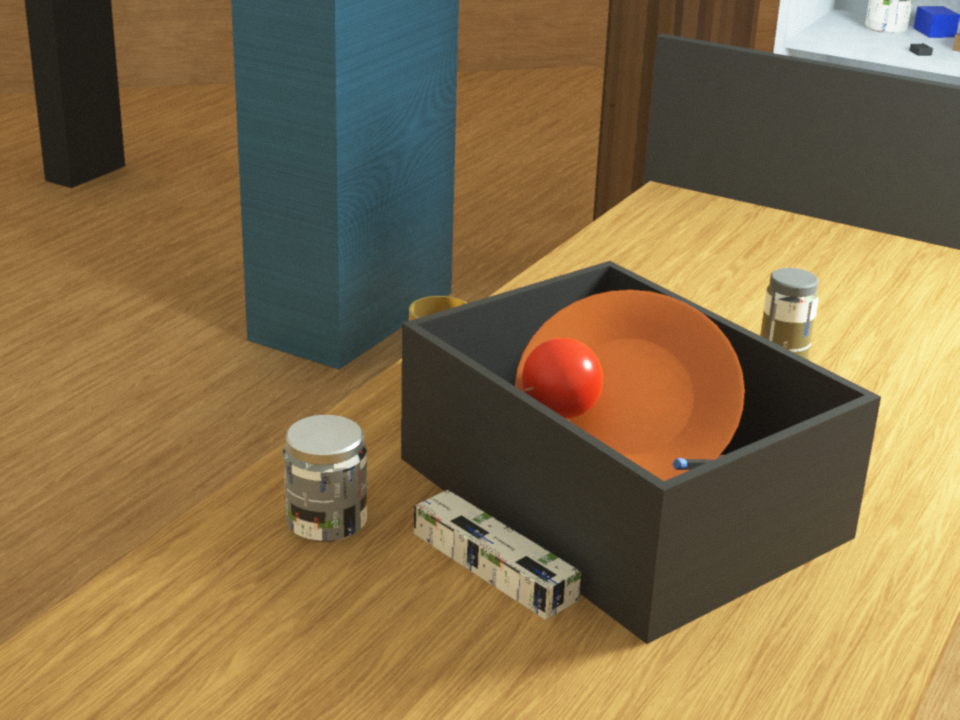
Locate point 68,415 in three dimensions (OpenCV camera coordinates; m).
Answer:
(-0.824, 0.111, 2.880)

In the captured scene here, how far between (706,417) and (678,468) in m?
0.116

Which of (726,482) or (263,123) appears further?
(263,123)

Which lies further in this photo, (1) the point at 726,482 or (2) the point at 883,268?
(2) the point at 883,268

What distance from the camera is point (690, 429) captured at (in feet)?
4.827

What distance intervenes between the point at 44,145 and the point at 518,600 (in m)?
2.963

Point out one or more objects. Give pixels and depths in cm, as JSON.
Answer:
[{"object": "box", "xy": [497, 554], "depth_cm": 139.8}]

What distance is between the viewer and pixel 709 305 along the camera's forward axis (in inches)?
78.80

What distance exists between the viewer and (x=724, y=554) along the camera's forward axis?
1363 mm

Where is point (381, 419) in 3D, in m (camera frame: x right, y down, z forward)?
(-0.116, 0.070, 1.693)

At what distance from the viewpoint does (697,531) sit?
1319mm

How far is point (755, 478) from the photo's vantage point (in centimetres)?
134.5

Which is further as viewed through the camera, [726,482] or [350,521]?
[350,521]

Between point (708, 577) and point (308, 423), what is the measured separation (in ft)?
1.407

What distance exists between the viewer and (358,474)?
4.749ft

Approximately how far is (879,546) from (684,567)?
280 mm

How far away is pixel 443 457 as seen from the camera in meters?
1.543

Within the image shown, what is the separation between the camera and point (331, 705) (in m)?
1.252
